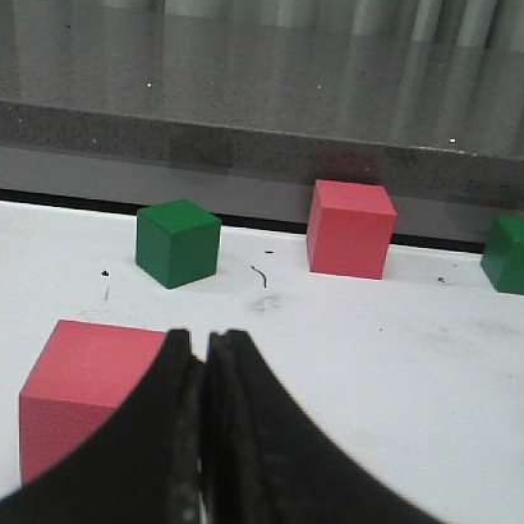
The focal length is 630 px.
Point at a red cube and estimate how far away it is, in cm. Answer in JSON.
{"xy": [350, 225], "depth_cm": 49.7}
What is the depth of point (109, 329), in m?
0.326
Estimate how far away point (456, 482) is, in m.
0.335
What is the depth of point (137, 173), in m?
0.575
